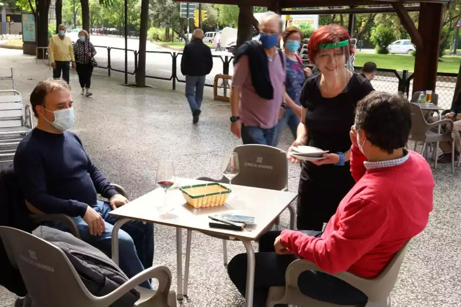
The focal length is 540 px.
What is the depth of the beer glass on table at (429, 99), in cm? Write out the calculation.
Opposite edges: (428, 90), (428, 106)
Physical size: about 25.1 cm
Size in pixels = 106 - 90 = 16 px
Depth = focal length * physical size / size in pixels = 540 * 25.1 / 16 = 847.1 cm
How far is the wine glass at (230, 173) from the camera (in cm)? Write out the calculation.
Opposite edges: (230, 152), (230, 198)
Physical size: about 28.4 cm
Size in pixels = 198 - 152 = 46 px
Depth = focal length * physical size / size in pixels = 540 * 28.4 / 46 = 333.4 cm
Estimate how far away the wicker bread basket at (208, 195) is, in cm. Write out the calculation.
Opposite edges: (184, 197), (231, 191)
Physical size: about 27.0 cm
Size in pixels = sqrt((231 - 184)^2 + (197 - 191)^2) = 47 px
Depth = focal length * physical size / size in pixels = 540 * 27.0 / 47 = 310.2 cm
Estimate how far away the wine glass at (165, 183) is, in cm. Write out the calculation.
Opposite edges: (165, 160), (165, 212)
Physical size: about 28.9 cm
Size in pixels = 212 - 160 = 52 px
Depth = focal length * physical size / size in pixels = 540 * 28.9 / 52 = 300.1 cm
